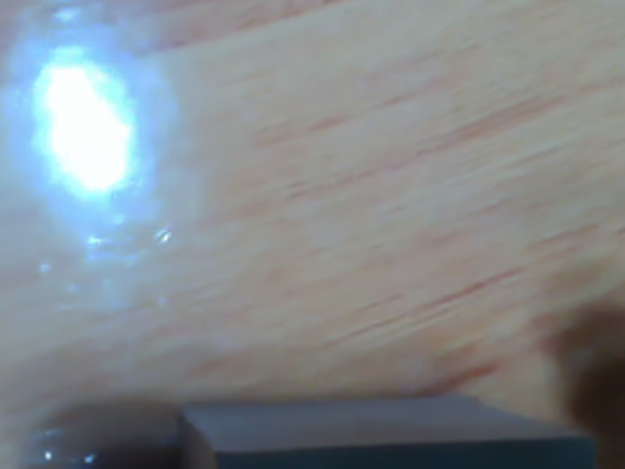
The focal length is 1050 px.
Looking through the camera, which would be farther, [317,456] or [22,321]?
[22,321]

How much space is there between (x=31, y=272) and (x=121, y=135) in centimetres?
3.4

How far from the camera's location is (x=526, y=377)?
9.03 inches

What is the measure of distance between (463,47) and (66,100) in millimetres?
83

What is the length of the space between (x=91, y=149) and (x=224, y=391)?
0.057 m

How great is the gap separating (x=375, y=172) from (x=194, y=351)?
2.09 inches

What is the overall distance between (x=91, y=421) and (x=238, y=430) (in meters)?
0.047

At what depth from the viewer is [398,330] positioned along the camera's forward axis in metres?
0.224

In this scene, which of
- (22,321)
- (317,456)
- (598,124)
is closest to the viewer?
(317,456)

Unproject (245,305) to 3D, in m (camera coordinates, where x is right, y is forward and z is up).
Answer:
(-0.014, 0.217, -0.015)

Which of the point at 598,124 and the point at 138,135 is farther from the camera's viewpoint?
the point at 598,124

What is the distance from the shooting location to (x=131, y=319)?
211mm

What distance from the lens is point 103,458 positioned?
209 millimetres

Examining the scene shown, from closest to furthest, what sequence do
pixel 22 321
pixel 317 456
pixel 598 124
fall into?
pixel 317 456, pixel 22 321, pixel 598 124

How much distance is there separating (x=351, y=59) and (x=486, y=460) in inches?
3.79

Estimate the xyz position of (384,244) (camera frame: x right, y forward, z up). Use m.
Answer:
(0.015, 0.224, -0.002)

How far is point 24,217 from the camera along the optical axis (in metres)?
0.208

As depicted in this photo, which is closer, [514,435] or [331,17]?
[514,435]

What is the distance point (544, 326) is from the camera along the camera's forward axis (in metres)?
0.231

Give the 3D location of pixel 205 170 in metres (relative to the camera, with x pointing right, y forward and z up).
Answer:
(-0.022, 0.216, 0.013)

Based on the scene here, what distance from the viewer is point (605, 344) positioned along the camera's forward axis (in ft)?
0.766

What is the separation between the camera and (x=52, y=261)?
0.209m

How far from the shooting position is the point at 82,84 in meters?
0.212
